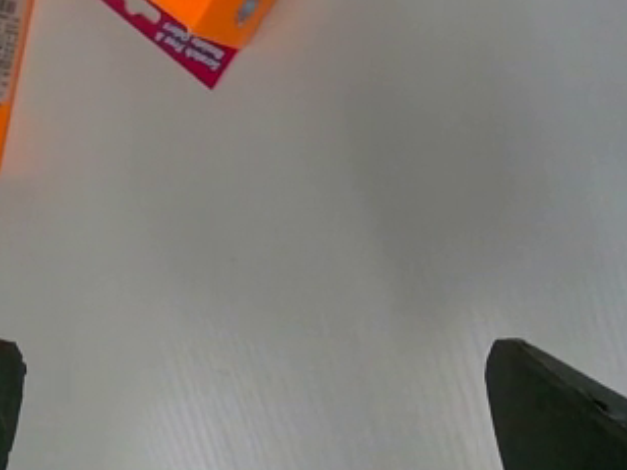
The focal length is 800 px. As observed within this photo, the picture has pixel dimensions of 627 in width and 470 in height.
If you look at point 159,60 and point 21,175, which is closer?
point 159,60

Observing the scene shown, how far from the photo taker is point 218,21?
0.27 metres

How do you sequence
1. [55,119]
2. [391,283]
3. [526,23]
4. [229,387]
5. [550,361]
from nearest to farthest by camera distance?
[550,361], [526,23], [391,283], [229,387], [55,119]

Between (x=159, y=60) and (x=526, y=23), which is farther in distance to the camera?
(x=159, y=60)

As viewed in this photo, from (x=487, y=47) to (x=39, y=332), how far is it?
8.59 inches

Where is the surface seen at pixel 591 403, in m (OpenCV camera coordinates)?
(0.037, 0.023, 0.109)

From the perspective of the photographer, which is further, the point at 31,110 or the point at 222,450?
the point at 31,110

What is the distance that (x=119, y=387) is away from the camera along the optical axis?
1.076 ft

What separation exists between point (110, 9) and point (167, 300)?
0.12m

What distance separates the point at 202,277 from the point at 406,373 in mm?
87

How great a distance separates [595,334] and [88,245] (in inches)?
7.85

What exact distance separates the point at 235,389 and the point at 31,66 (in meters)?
0.16

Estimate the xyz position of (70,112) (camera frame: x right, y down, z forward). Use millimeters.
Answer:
(-102, -51, 330)

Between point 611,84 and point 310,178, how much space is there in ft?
0.35

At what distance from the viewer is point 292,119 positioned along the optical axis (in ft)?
0.97

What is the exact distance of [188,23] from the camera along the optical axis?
26.5 centimetres

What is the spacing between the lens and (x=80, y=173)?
33.0 centimetres

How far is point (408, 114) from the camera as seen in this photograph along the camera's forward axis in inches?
11.02

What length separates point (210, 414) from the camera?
12.33 inches

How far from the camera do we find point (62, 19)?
12.96 inches

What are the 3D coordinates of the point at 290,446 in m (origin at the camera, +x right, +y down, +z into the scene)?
(-0.009, 0.080, 0.302)

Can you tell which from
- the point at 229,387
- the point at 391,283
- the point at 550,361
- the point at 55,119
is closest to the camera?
the point at 550,361

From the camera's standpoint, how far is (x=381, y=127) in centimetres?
28.3
